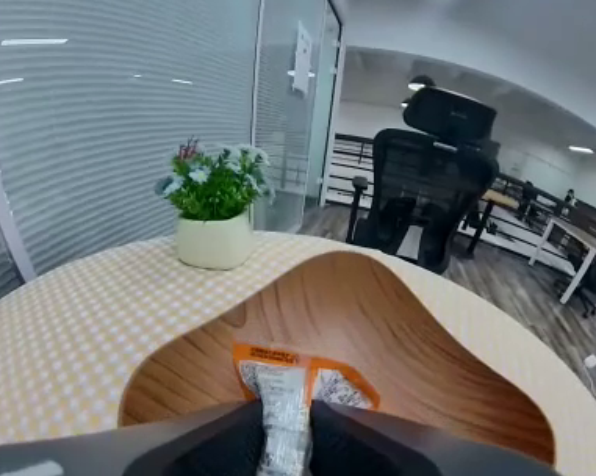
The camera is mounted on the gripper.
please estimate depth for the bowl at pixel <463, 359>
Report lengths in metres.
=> Somewhere near 0.153 m.
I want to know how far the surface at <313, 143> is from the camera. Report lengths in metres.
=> Maybe 2.414 m.
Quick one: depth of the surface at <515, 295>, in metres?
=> 1.706 m from the camera.
